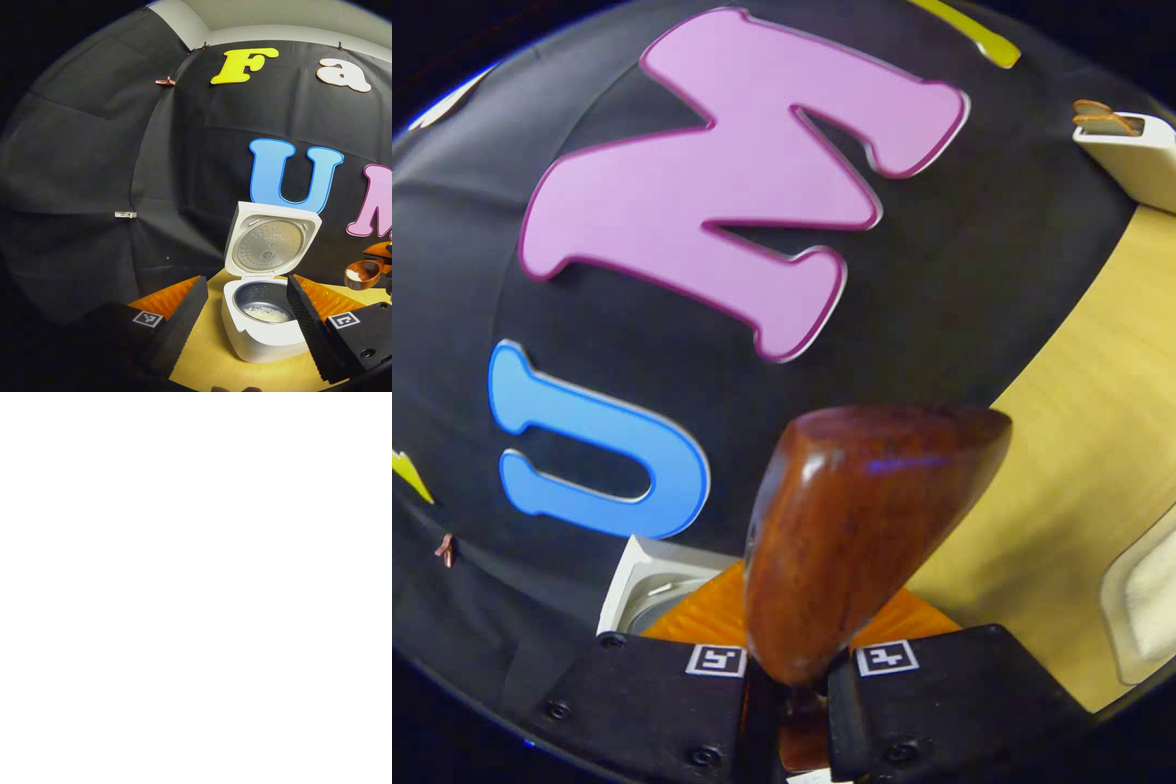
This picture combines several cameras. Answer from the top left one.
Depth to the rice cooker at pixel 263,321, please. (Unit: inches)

~9.8 in

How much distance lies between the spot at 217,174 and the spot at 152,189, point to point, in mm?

~306 mm

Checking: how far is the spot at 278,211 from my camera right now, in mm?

~352 mm

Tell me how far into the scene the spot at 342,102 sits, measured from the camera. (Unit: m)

~0.374 m

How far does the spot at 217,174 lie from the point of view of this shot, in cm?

~67.6 cm

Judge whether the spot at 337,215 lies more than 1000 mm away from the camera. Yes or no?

no

